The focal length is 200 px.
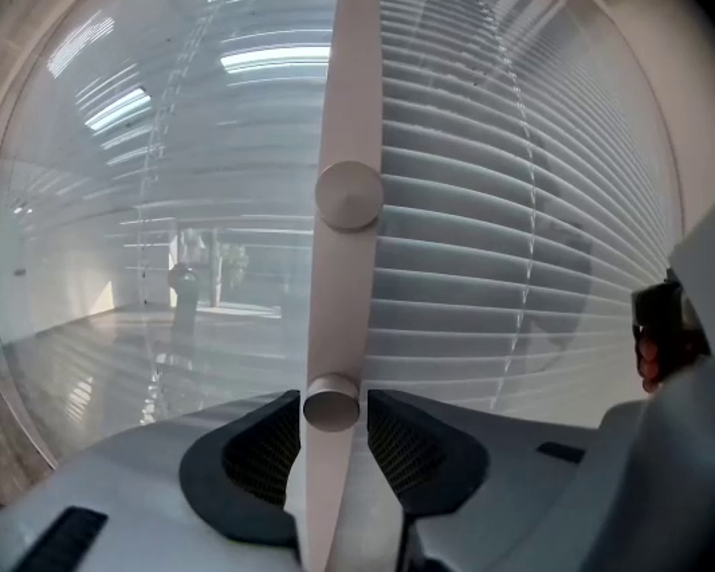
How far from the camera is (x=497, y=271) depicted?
0.161 m

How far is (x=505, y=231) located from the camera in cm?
16.0

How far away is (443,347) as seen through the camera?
15.6cm

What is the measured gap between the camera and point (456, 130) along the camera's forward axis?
5.55 inches

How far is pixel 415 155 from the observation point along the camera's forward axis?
0.132 metres

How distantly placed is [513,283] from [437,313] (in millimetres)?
83

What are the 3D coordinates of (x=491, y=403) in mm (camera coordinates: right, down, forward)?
(144, 120, 176)

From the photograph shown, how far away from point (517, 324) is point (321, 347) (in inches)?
7.30

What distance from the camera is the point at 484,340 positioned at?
162 mm

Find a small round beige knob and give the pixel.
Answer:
[333, 411]

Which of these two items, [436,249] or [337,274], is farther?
[436,249]

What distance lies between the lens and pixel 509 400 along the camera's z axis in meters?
0.178

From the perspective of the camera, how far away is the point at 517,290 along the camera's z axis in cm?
16.3

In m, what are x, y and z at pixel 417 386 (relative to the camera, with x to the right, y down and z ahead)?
(0.053, 0.084, 0.160)

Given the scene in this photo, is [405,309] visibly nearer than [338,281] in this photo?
No

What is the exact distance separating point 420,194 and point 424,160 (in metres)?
0.027

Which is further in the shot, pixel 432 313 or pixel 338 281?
pixel 432 313

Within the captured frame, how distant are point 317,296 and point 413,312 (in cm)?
8.0
